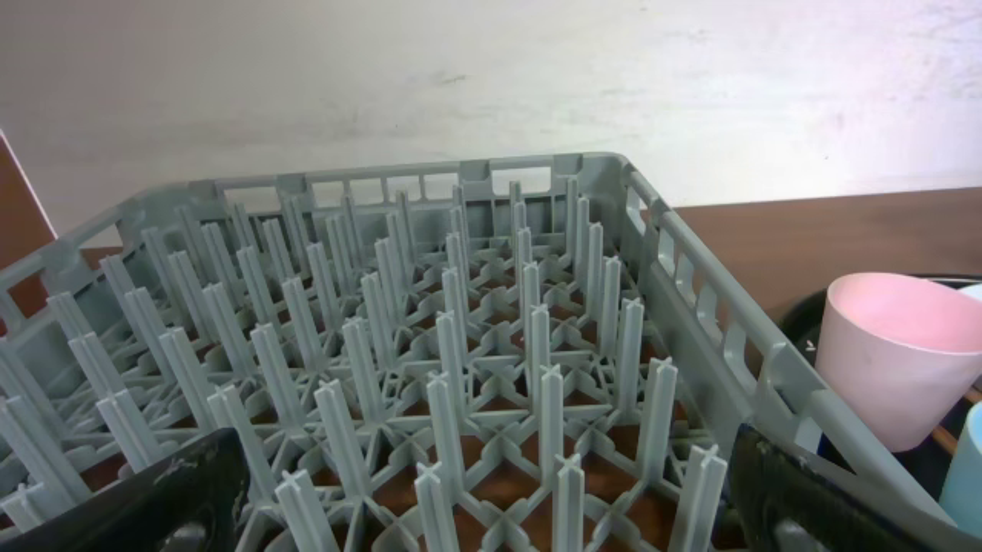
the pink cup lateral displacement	203 mm to the right
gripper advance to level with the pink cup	132 mm
